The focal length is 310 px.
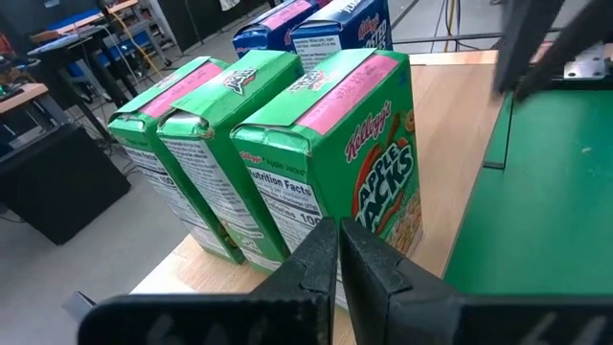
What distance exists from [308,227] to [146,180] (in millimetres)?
2545

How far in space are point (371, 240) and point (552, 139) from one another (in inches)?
18.88

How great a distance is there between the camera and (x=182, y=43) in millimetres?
4819

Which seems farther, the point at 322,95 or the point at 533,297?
the point at 322,95

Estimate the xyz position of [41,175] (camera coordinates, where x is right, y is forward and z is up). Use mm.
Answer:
(-1629, 1868, -3)

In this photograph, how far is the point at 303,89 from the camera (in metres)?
0.12

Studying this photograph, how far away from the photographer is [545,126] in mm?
453

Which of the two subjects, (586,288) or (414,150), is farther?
(586,288)

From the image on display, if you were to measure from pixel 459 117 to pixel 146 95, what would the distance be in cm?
25.7

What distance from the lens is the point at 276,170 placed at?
0.378 feet

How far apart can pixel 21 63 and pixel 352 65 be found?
307.8 centimetres

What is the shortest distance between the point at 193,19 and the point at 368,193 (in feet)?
18.27

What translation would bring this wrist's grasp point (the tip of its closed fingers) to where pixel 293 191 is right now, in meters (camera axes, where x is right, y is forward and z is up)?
(-0.016, 0.008, 0.013)

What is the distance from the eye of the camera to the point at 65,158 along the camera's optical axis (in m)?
1.95

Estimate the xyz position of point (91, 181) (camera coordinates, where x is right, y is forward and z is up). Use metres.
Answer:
(-1.475, 2.082, -0.043)

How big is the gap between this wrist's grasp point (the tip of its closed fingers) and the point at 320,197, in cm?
1.3

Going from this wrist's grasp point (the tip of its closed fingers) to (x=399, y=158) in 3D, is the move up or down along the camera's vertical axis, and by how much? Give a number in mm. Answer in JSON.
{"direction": "up", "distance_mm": 27}

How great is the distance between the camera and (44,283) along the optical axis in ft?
5.86

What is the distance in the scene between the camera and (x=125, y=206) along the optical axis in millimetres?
2148

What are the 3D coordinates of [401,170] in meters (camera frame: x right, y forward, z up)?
(0.046, 0.155, 0.003)

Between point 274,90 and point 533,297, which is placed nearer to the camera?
point 533,297

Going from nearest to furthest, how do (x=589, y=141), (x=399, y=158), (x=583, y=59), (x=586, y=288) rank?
1. (x=399, y=158)
2. (x=586, y=288)
3. (x=589, y=141)
4. (x=583, y=59)

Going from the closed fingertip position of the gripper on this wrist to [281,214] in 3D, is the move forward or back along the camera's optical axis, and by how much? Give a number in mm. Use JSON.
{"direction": "forward", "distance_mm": 28}

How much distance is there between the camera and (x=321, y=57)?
8.15 inches

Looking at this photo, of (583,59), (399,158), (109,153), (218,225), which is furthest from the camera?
(109,153)

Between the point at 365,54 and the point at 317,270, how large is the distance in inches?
3.91

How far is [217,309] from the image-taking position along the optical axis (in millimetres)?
35
